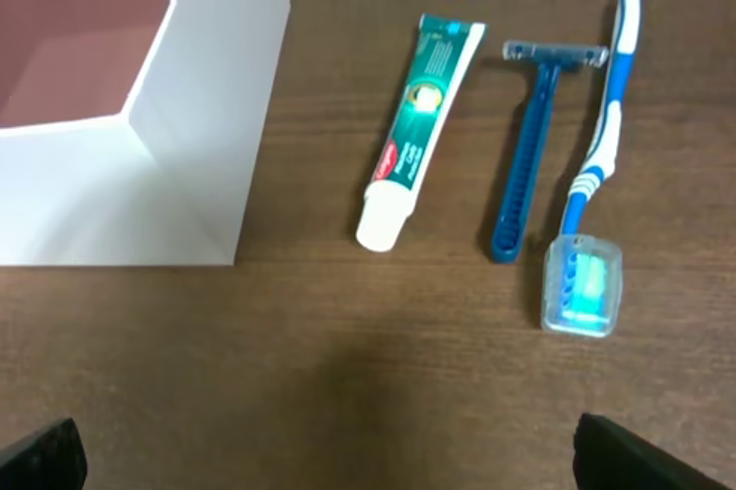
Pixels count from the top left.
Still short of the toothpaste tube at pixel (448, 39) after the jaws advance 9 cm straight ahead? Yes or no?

Yes.

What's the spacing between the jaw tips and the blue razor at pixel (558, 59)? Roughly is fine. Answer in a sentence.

The distance separating the blue razor at pixel (558, 59) from the fingertips is 0.21 m.

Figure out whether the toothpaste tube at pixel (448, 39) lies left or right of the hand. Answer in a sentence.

The side of the gripper that the toothpaste tube at pixel (448, 39) is on is the right.

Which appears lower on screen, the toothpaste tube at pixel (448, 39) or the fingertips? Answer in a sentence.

The fingertips are lower in the picture.

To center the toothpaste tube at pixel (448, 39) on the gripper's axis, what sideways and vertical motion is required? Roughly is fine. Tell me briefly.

You'd move 0.07 m to the right and 0.07 m up.

